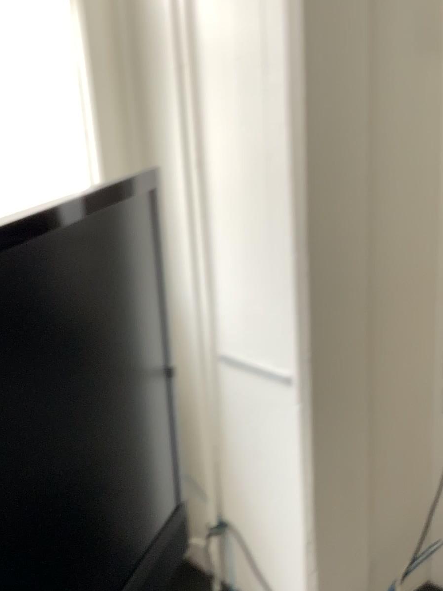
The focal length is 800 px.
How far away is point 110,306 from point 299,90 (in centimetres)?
66

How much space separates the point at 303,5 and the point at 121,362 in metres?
0.82

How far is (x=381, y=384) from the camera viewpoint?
2.17 meters

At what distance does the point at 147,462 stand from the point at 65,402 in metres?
0.39

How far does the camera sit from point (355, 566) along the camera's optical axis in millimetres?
2191

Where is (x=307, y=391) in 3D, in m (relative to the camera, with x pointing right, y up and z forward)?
(0.21, -0.23, 1.91)

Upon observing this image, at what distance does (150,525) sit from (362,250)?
33.1 inches

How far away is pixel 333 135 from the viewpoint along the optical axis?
1803 millimetres

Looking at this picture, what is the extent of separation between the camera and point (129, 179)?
1487mm

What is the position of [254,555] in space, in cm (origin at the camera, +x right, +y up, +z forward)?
(9, -72, 219)

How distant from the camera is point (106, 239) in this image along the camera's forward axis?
54.1 inches

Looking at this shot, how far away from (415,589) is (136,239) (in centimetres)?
155

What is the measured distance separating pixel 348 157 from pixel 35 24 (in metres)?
0.92

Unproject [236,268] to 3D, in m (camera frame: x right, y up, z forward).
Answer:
(0.04, 0.06, 1.97)

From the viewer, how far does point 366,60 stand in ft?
6.12

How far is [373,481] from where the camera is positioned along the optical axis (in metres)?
2.22

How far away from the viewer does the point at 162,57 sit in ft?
6.43

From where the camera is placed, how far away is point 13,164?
220 cm
